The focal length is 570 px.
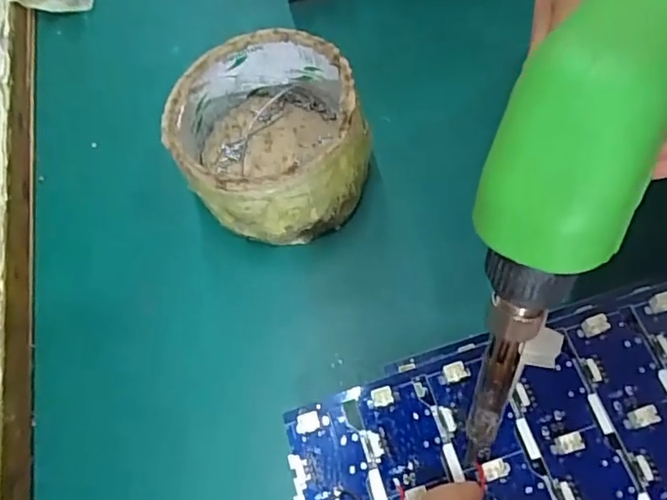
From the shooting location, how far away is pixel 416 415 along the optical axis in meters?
0.179

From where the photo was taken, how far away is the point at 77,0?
0.329m

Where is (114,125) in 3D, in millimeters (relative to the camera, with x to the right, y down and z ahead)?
(-122, -70, 317)

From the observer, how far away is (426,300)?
0.245 meters

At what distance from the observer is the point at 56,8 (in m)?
0.326

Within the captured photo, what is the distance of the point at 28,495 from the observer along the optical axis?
219 mm

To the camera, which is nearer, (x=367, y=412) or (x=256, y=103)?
(x=367, y=412)

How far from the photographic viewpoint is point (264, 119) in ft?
0.914

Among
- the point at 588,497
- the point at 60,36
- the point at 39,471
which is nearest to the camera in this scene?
the point at 588,497

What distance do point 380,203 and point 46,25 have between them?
224 millimetres

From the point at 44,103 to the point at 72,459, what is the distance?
0.189m

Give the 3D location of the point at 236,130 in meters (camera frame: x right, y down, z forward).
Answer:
(-0.047, -0.059, 0.278)

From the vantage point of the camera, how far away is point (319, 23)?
1.018 feet

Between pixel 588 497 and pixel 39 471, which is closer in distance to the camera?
pixel 588 497

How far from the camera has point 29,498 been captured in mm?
220

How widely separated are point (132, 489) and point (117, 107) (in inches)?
8.05

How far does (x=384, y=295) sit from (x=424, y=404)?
0.244ft

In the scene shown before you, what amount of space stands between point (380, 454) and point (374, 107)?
0.176m

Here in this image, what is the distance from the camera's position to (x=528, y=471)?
0.554 feet

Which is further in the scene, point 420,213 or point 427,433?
point 420,213

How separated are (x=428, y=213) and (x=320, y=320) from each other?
0.231 ft

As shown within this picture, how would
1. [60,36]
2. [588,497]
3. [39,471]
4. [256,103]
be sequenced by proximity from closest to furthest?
[588,497], [39,471], [256,103], [60,36]

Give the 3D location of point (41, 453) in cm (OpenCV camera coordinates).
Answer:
(-11.8, 8.3, 23.0)
